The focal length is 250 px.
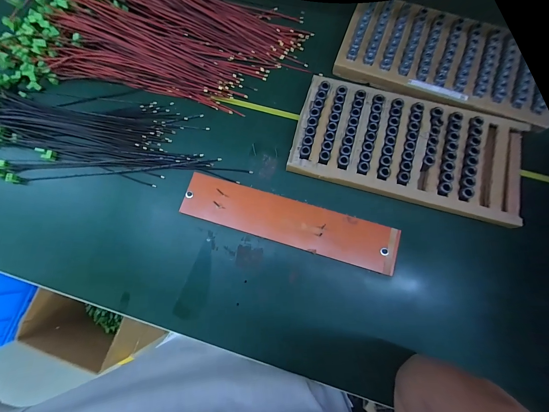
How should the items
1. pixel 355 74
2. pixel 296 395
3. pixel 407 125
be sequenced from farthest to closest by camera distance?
pixel 355 74, pixel 407 125, pixel 296 395

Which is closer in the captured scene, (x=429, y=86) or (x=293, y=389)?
(x=293, y=389)

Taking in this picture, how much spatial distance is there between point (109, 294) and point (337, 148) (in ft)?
1.398

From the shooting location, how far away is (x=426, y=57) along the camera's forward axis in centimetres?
42.6

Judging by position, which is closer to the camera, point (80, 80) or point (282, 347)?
point (282, 347)

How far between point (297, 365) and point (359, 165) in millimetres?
310

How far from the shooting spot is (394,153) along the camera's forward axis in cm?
39.0

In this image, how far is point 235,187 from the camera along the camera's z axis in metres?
0.409

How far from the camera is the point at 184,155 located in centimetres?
42.9

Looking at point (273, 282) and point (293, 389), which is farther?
point (273, 282)

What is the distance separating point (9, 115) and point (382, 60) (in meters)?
0.664

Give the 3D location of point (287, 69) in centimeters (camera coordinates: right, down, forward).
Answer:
(2.6, -26.0, 47.0)

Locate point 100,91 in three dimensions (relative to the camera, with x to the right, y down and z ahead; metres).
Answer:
(-0.334, -0.220, 0.472)

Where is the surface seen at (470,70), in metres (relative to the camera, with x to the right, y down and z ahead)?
(0.334, -0.231, 0.418)

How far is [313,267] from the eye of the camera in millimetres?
382

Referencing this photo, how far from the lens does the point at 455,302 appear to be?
1.456 ft

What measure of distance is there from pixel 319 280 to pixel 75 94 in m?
0.572

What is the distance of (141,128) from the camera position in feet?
1.437

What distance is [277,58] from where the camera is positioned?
1.549 feet

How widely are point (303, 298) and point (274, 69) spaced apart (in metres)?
0.413

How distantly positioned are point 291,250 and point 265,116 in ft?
0.790

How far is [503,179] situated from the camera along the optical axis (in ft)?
1.270

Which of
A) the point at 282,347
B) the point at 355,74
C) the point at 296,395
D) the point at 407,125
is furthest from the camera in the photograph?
the point at 355,74
